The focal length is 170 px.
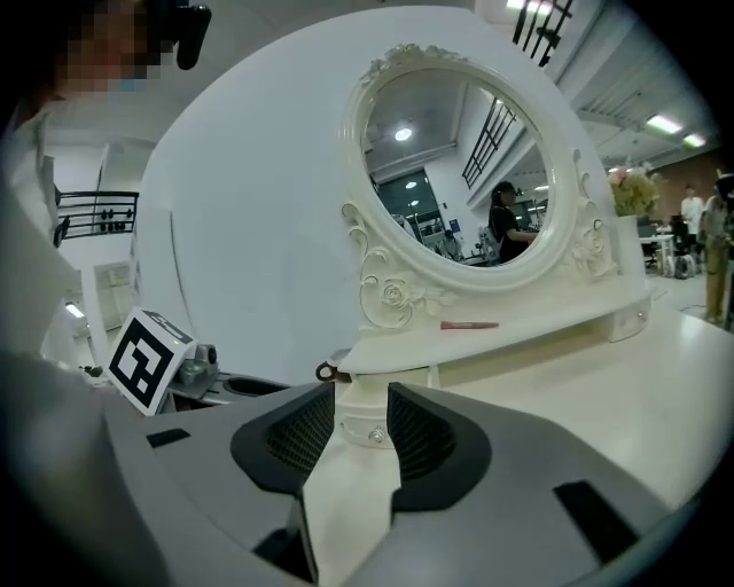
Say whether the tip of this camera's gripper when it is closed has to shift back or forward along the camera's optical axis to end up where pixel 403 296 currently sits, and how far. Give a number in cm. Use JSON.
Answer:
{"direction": "forward", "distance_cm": 25.0}

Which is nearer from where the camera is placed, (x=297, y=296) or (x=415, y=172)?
(x=297, y=296)

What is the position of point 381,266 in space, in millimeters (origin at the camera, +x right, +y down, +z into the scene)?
(35, -69, 376)

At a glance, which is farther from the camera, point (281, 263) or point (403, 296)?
point (281, 263)

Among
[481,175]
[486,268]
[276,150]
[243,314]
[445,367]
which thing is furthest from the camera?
[481,175]

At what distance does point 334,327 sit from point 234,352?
0.574 m

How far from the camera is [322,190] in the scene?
413mm

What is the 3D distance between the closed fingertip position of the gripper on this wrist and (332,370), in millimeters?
348

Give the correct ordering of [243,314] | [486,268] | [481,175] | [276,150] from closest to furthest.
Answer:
[486,268] → [276,150] → [243,314] → [481,175]

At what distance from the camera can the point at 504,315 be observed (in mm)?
293

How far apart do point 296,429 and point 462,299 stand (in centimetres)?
36.6

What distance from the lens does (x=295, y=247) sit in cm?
47.1

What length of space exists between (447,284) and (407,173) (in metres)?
4.540

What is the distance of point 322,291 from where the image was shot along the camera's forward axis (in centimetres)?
47.2

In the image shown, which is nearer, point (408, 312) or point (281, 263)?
point (408, 312)

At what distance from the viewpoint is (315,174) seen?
16.10 inches

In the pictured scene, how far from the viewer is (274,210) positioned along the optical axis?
1.537 feet

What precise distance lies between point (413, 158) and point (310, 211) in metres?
4.661

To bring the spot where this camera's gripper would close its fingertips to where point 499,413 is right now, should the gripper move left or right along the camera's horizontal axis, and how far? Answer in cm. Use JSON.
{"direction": "right", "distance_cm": 6.6}

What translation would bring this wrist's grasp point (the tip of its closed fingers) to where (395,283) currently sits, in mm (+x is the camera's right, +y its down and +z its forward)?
(70, -83, 256)

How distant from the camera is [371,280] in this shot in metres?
0.387

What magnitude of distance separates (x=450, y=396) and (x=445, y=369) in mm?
304

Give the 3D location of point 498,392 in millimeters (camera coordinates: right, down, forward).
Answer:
(224, 160, 227)

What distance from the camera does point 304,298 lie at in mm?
495

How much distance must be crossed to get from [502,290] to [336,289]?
0.392m

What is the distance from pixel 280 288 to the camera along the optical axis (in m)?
0.515

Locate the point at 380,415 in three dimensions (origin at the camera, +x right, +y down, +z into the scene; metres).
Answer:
(0.019, 0.153, 0.199)
